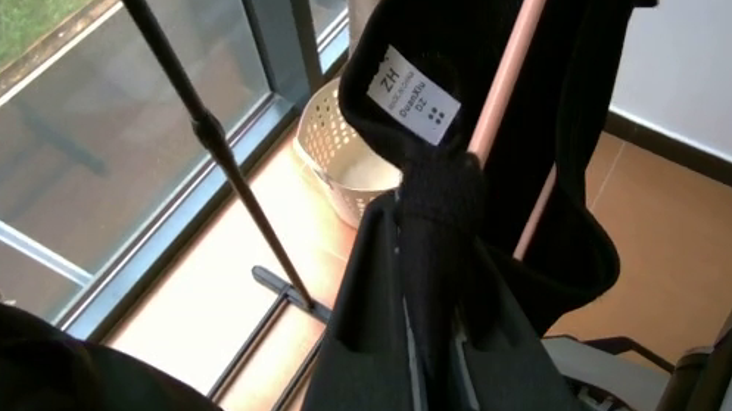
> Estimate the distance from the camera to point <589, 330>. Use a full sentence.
Point <589, 330> sits 3.9 feet from the camera.
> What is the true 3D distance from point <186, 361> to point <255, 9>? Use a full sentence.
Taking depth into account, point <186, 361> and point <255, 9> are 3.2 feet apart.
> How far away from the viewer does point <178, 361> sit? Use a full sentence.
By my estimate, point <178, 361> is 4.2 feet from the camera.
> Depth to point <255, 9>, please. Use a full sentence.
From where the picture was taken, point <255, 9> is about 4.4 feet away.
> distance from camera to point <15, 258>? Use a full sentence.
In this image, the depth of point <15, 258> is roughly 3.8 feet.
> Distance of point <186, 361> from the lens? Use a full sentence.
Point <186, 361> sits 4.2 feet from the camera.
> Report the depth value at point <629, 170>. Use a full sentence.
The depth of point <629, 170> is 4.7 feet.
